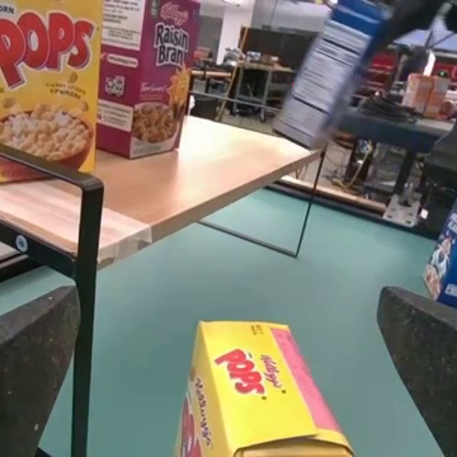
quick check: the yellow box at [260, 394] left or right of the tool tip
right

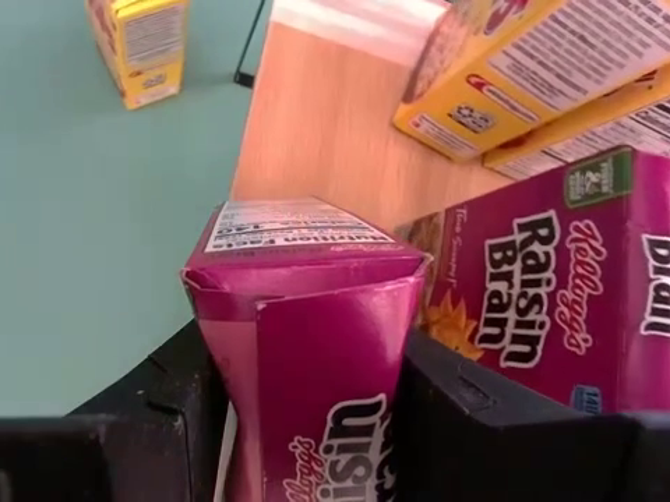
quick check: the standing magenta Raisin Bran box at [571, 301] left or right of the tool tip
right

